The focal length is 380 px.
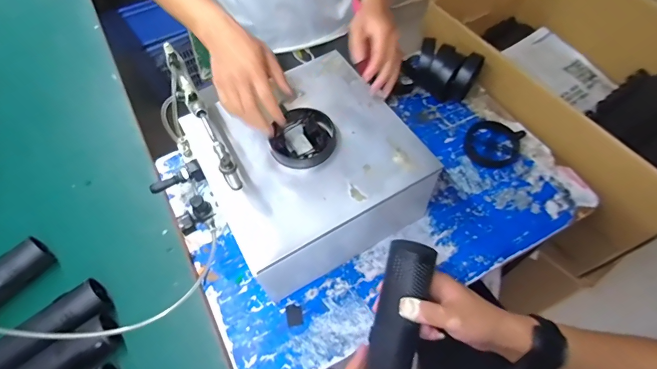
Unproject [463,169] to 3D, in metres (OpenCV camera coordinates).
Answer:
(0.259, -0.029, 0.723)

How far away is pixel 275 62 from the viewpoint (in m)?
0.529

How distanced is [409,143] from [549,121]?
359 millimetres

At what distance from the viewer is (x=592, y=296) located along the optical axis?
1.354 m

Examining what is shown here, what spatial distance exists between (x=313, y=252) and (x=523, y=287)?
63.9cm

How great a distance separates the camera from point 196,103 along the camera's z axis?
0.544 m

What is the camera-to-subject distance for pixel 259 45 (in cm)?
51.1

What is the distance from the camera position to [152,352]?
1.855ft

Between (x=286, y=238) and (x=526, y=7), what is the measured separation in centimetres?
112.1

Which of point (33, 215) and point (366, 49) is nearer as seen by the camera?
point (366, 49)

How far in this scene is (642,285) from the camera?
127.4cm

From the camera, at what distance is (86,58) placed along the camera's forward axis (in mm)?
874

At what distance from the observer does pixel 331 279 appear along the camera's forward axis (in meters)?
0.625

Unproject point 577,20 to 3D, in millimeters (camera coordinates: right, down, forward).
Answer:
(710, -468, 1072)

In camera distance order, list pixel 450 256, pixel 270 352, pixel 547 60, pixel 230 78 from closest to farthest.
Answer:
pixel 230 78, pixel 270 352, pixel 450 256, pixel 547 60

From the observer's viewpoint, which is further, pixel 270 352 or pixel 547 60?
pixel 547 60

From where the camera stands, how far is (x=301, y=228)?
0.511m

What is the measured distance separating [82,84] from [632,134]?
132.5cm

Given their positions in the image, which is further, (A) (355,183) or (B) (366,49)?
(B) (366,49)

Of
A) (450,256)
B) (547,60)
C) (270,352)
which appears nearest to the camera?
(270,352)

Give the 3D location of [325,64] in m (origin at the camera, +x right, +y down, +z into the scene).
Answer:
(-0.005, -0.208, 0.652)

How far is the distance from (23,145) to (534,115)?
1045 mm

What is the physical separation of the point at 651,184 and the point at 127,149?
97.3 cm
